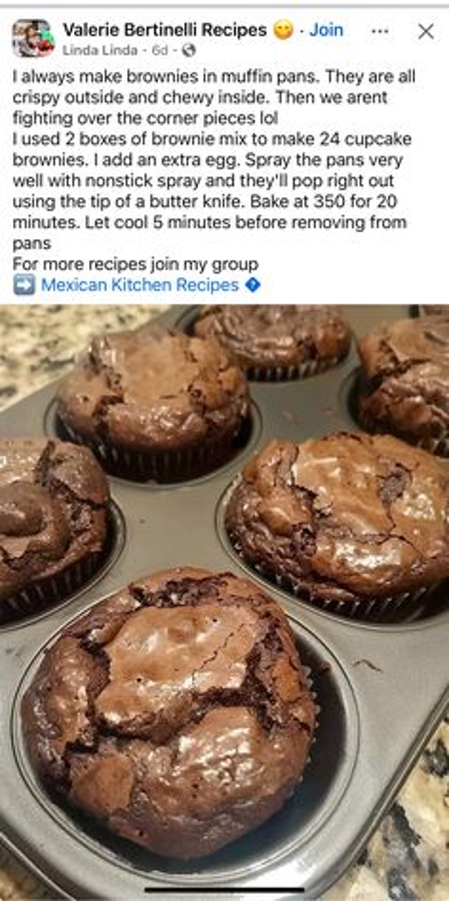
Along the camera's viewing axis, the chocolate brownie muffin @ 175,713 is 31.1 centimetres out.
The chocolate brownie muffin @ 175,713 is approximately 6.8 centimetres in width.
